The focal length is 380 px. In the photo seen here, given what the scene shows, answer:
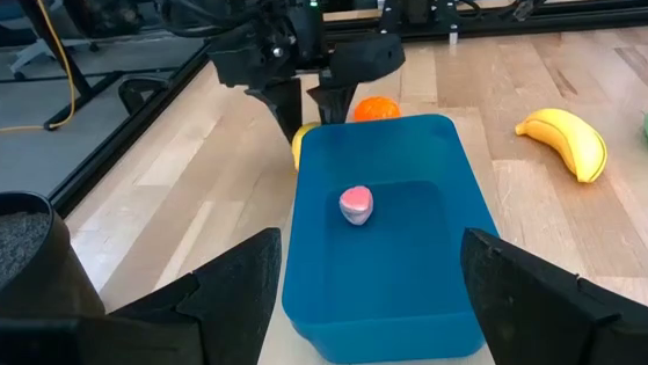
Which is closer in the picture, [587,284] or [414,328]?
[587,284]

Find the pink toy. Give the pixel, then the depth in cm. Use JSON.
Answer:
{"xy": [357, 204], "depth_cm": 30.8}

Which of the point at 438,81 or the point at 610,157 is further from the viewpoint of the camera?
the point at 438,81

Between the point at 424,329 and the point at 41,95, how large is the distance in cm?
369.4

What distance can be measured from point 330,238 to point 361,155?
0.081 metres

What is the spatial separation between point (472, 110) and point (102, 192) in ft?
1.404

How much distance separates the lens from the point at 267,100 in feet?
1.154

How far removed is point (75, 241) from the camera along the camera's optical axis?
14.52 inches

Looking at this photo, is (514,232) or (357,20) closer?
(514,232)

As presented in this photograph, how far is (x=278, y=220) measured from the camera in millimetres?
347

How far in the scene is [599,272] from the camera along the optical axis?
10.02 inches

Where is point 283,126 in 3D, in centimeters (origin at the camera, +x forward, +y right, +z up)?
(37.6, -4.0, 5.5)

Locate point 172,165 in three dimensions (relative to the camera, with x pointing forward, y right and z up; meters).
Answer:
(0.442, -0.176, 0.020)

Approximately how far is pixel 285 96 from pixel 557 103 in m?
0.308

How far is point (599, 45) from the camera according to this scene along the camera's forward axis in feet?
1.654

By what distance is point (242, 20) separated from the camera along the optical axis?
0.925 feet

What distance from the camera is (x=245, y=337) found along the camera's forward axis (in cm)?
7.7

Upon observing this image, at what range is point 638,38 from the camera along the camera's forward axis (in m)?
0.502

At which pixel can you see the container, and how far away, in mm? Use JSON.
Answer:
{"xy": [383, 257], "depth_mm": 293}
